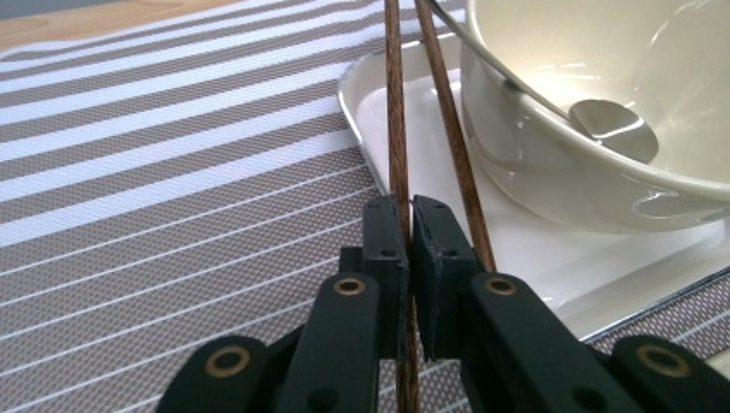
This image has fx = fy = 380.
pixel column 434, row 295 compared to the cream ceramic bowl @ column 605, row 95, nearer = pixel column 434, row 295
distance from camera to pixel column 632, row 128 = 16.9 centimetres
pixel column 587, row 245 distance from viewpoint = 15.3 centimetres
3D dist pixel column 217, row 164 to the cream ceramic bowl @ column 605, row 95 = 18.4 centimetres
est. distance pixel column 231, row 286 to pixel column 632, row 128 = 18.6 centimetres
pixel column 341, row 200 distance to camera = 16.1 centimetres
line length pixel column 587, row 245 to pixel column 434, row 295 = 10.9 centimetres
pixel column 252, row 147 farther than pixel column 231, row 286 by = 3.4 centimetres
